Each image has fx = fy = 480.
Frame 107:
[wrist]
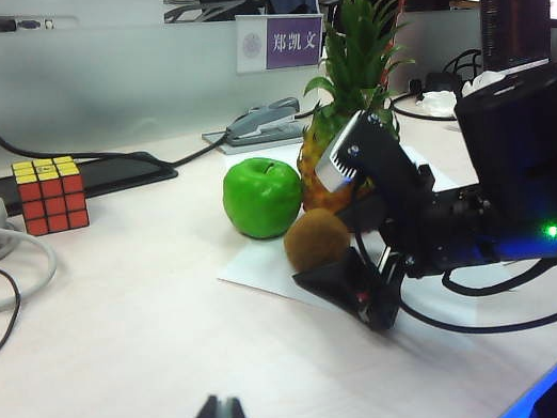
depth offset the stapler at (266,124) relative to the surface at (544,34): -39.0 cm
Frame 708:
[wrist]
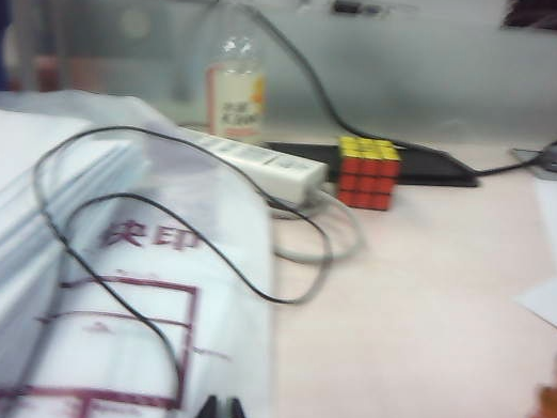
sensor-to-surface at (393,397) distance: 29.6 cm
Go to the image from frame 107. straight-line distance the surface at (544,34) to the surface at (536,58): 7.4 cm
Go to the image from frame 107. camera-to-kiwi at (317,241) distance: 40.4 cm
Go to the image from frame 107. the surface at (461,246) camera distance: 32.8 cm
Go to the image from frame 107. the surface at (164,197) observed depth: 55.8 cm
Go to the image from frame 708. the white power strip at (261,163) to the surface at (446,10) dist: 46.6 cm
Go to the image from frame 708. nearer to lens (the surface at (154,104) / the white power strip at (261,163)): The white power strip at (261,163)
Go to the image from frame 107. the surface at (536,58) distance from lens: 109.5 cm
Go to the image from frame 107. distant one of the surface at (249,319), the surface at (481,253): The surface at (249,319)
